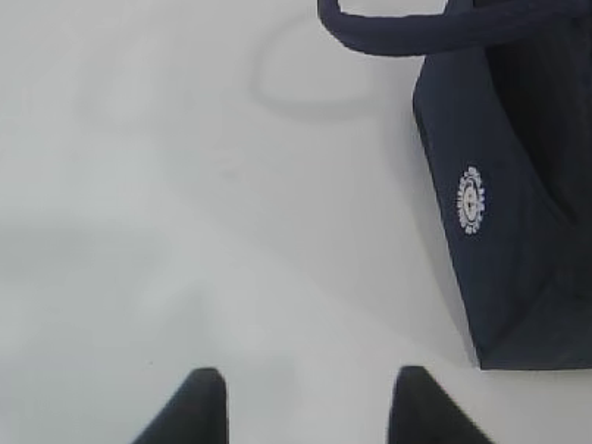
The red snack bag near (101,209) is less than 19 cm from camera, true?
I'd need a view that shows the red snack bag, and this one doesn't.
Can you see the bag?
Yes
